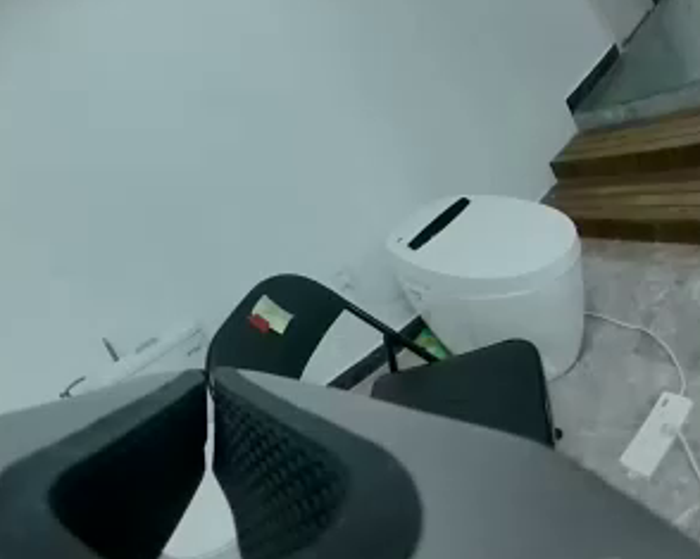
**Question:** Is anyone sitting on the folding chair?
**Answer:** No, it's empty.

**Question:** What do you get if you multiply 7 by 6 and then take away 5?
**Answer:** You get 37, since 7 times 6 is 42 and 42 minus 5 is 37.

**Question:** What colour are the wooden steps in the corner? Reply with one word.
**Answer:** Brown

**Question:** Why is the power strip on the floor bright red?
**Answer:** The power strip on the floor is actually white, not red.

**Question:** Measure the spot at pixel (189, 360) to the chair near (394, 360), straight line. Give it in centimetres.
**Answer:** Just about 58.3 centimetres.

**Question:** For this image, determine the depth of the spot at pixel (32, 291). Give it in centimetres.
**Answer:** Estimated at 104.3 centimetres.

